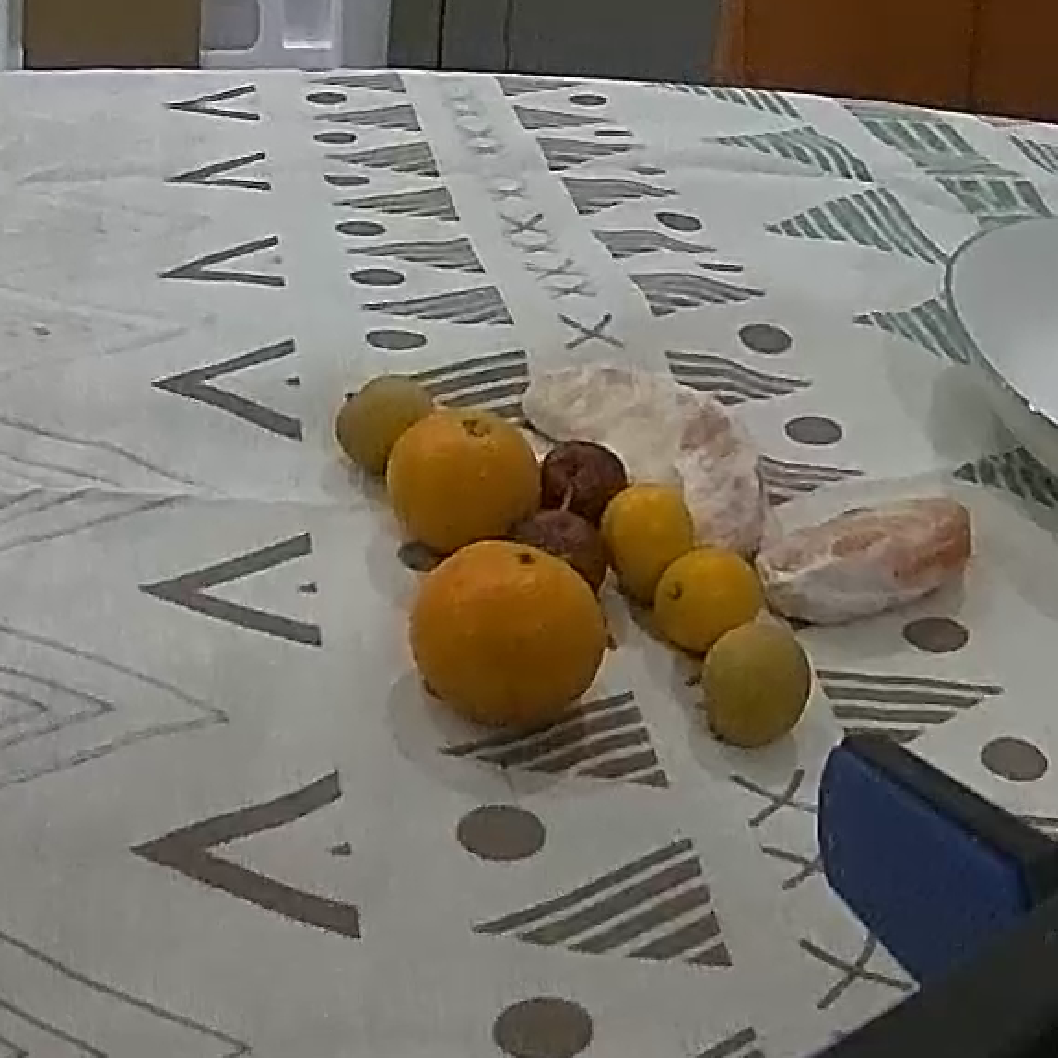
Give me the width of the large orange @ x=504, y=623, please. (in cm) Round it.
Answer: 4 cm
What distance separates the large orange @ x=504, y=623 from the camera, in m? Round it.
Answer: 0.29 m
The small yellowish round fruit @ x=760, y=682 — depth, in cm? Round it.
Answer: 29 cm
